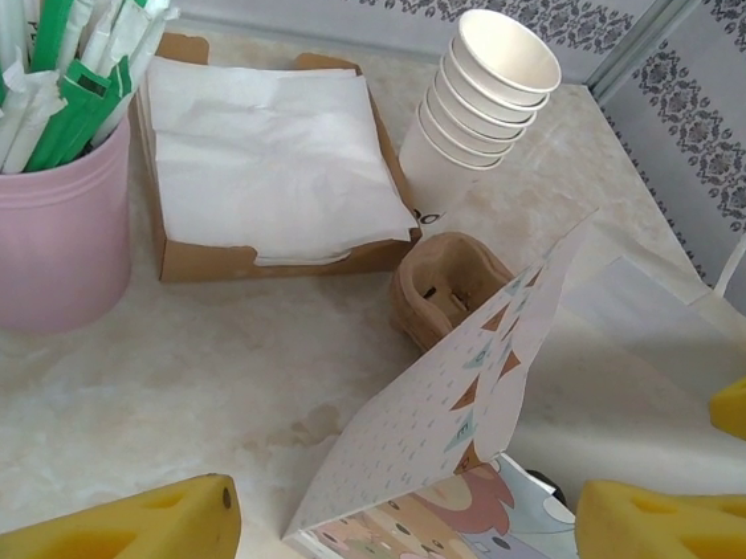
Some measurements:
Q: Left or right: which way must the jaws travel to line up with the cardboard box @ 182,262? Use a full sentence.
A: Relative to the end effector, the cardboard box @ 182,262 falls on the left.
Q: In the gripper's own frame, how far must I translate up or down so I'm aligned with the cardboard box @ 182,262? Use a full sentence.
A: The gripper's vertical error to the cardboard box @ 182,262, expressed in its own frame, is 5.9cm down.
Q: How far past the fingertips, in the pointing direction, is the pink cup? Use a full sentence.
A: To be level with the pink cup, the gripper must still advance 18.2cm.
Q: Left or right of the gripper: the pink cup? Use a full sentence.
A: In the photo, the pink cup is found to the left of the gripper.
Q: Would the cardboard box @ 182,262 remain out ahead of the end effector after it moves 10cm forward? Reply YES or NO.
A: YES
